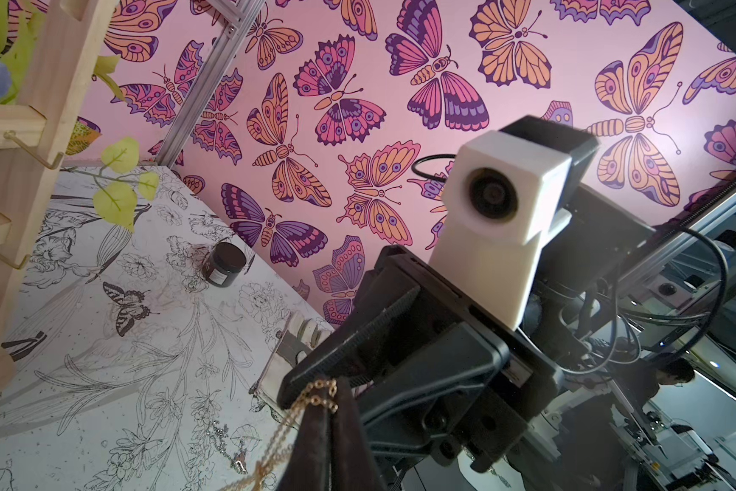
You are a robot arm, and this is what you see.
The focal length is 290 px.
The dark jar at 225,261 is roughly 2.6 inches across.
From where the picture was taken, the dark jar at 225,261 is about 22.4 inches away.
